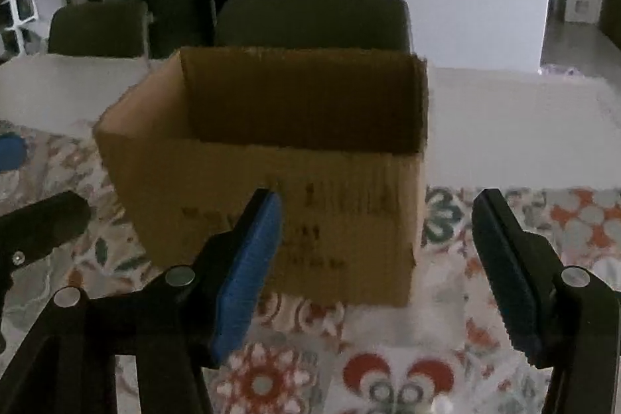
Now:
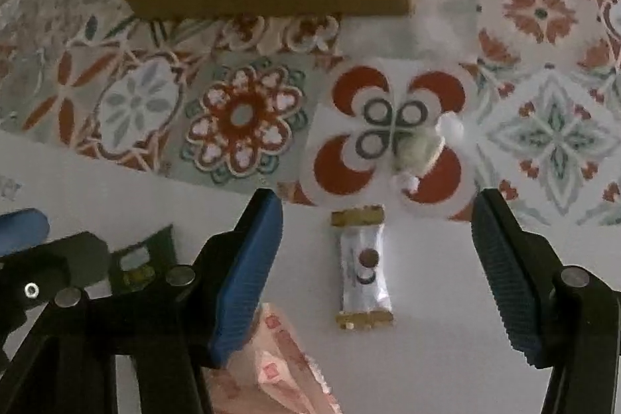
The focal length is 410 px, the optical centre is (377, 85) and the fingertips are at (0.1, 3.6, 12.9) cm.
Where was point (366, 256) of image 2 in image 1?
out of view
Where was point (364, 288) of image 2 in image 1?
out of view
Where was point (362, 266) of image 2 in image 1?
out of view
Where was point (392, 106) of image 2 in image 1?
[393, 388]
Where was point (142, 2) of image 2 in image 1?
[157, 252]
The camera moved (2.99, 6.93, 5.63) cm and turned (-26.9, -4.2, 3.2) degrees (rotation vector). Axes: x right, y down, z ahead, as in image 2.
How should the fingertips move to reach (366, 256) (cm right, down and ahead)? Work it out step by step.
Match in image 1: out of view, so can't triangulate
Depth ≈ 17.4 cm
Right of the camera ≈ -0.5 cm
Down from the camera ≈ 7.7 cm
Offset = (right, down, depth) − fingertips = (-0.5, 7.7, 17.4) − (0.1, 3.6, 12.9) = (-0.6, 4.1, 4.5) cm
Between the fingers? no
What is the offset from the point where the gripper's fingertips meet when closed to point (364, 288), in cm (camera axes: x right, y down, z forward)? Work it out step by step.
Match in image 1: out of view, so can't triangulate
Depth ≈ 16.5 cm
Right of the camera ≈ -0.6 cm
Down from the camera ≈ 8.9 cm
Offset = (right, down, depth) − fingertips = (-0.6, 8.9, 16.5) − (0.1, 3.6, 12.9) = (-0.7, 5.3, 3.6) cm
Between the fingers? no
